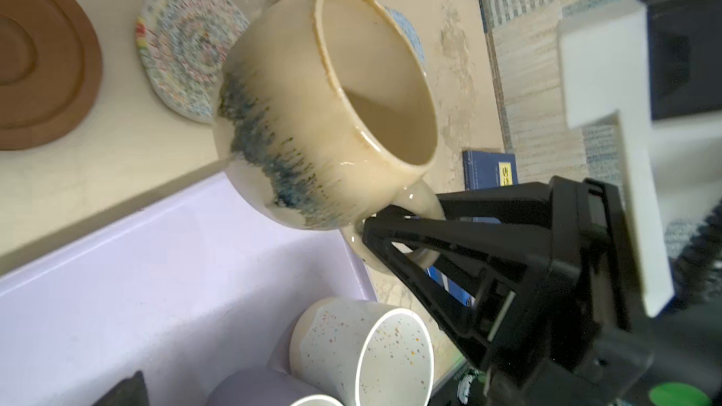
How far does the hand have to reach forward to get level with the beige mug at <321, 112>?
0.065 metres
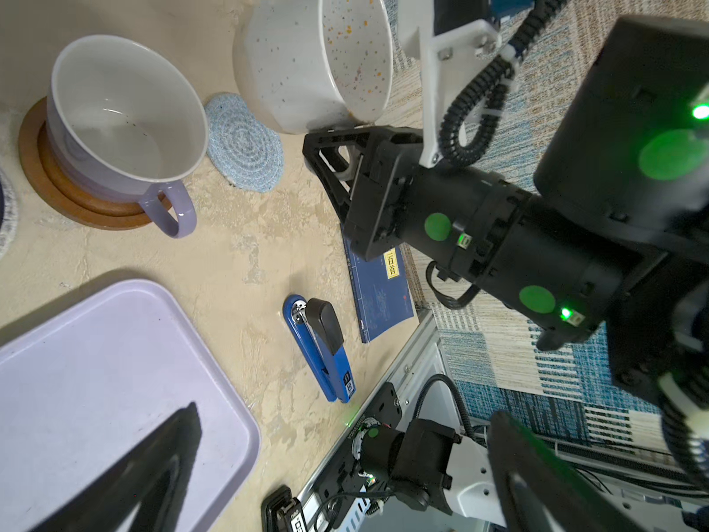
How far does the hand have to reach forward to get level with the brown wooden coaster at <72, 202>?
0.157 metres
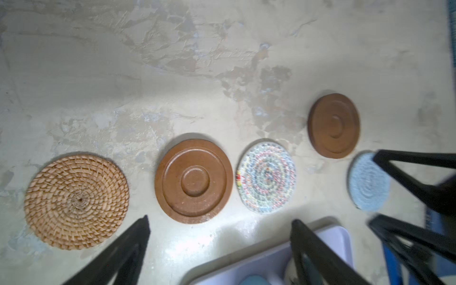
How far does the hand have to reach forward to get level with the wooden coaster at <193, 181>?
0.109 metres
